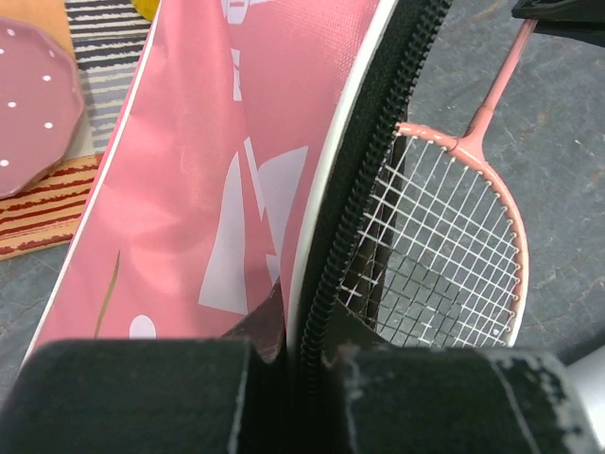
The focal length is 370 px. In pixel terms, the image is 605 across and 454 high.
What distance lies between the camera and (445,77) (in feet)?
1.536

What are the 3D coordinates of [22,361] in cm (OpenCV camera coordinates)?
(-23.2, 10.8, 29.8)

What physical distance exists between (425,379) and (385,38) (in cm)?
6.1

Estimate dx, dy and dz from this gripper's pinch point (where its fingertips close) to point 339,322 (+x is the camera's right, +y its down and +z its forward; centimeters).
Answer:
(0.9, 0.4, -5.9)

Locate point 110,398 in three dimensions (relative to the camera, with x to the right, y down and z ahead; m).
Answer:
(-0.017, 0.015, 0.031)

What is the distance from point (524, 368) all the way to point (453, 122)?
0.468 meters

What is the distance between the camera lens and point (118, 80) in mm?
377

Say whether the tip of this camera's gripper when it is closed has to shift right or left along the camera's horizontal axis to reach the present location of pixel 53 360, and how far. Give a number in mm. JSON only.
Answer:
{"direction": "left", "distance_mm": 22}

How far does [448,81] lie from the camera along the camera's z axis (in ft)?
1.531

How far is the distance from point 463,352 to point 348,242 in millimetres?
45

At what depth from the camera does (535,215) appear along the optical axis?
0.436 m

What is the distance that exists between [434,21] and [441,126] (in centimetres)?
41.3

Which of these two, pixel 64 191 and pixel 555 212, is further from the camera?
pixel 555 212

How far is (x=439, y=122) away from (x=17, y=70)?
446mm

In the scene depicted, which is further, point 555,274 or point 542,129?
point 542,129

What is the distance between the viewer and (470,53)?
0.488 m

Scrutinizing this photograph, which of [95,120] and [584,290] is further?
[584,290]

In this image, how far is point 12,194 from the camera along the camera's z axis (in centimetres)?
32.0

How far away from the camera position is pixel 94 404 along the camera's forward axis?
0.031 m

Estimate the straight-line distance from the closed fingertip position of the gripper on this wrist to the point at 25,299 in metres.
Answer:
0.290

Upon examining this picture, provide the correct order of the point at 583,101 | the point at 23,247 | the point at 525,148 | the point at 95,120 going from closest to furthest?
the point at 23,247
the point at 95,120
the point at 525,148
the point at 583,101

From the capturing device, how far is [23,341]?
30.1 cm

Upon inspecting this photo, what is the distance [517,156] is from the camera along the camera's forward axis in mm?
456

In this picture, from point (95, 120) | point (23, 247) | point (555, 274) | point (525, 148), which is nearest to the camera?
point (23, 247)

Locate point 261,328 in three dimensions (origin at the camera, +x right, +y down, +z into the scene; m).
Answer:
(-0.011, 0.023, 0.086)

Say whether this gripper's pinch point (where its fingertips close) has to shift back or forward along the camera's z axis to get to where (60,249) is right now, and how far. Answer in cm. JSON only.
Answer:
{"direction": "forward", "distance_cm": 17.6}

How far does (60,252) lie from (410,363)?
0.370 m
